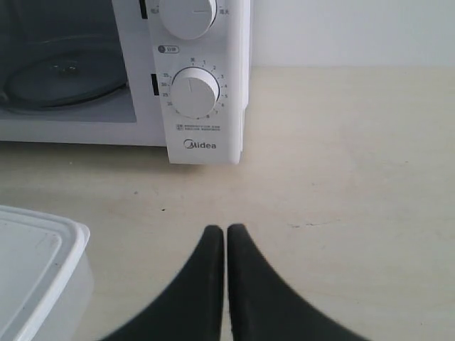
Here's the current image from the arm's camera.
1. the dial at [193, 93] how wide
Roughly 4.3 centimeters
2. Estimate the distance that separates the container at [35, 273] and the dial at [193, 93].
Roughly 18.6 centimeters
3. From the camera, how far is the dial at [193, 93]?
Roughly 31.8 centimeters
